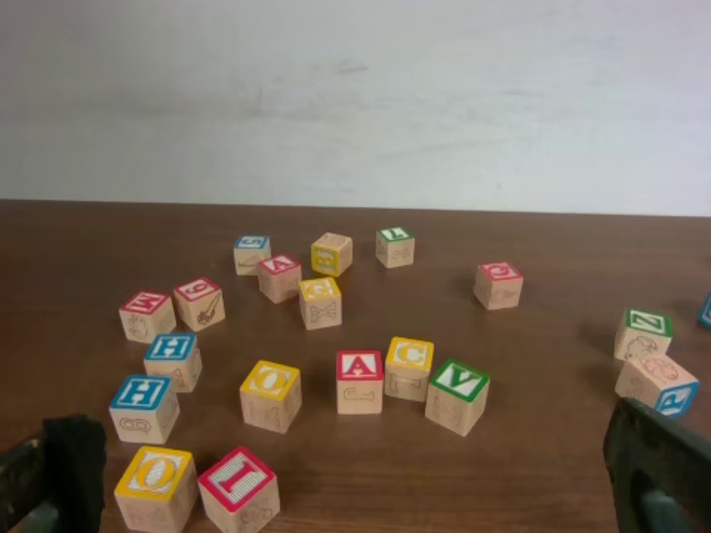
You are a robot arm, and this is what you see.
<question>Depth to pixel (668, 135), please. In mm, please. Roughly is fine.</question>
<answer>562</answer>
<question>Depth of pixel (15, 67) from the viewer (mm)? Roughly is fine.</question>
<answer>567</answer>
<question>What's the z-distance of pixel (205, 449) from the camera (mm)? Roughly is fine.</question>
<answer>298</answer>
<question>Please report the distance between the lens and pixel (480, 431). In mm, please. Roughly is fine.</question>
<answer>315</answer>
